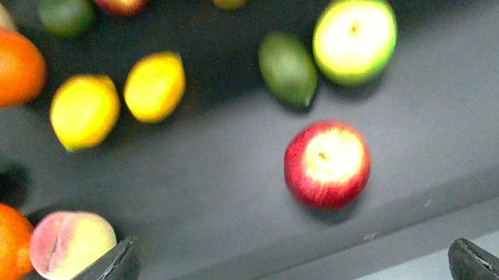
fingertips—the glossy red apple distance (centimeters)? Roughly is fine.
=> about 22 cm
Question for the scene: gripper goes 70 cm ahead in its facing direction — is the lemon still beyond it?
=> no
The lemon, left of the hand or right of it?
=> left
